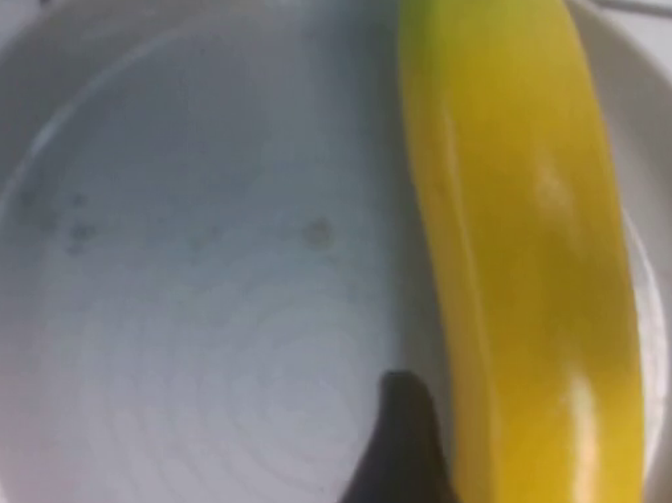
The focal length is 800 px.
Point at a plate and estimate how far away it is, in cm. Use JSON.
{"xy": [184, 310], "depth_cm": 17.7}
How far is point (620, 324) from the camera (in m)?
0.138
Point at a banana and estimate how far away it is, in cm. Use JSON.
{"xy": [521, 256], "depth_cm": 13.3}
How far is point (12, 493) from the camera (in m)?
0.186
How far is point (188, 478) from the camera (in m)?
0.186
